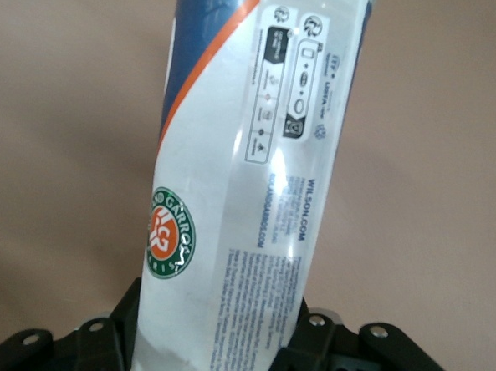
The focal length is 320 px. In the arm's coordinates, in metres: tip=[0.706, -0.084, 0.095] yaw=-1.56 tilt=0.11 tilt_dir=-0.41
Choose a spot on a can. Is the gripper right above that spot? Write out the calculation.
Can: at (267, 43)
Where the gripper would land: (215, 289)
Gap right in the image ≈ 0.017 m
Gap up in the image ≈ 0.099 m
Image right, in the arm's axes = (cos(yaw), sin(yaw)) = (cos(-1.56), sin(-1.56)) = (0.011, -1.000)
Image up, in the arm's axes = (-sin(yaw), cos(yaw)) = (1.000, 0.011)
Move = gap right × image right + gap up × image up = 0.017 × (0.011, -1.000) + 0.099 × (1.000, 0.011) = (0.099, -0.016) m
Target = tip + move = (0.706, -0.084) + (0.099, -0.016) = (0.805, -0.100) m
Distance to move = √(0.099² + (-0.016)²) = 0.100 m
Lined up (within 0.02 m)? 0.100 ≥ 0.02, so no
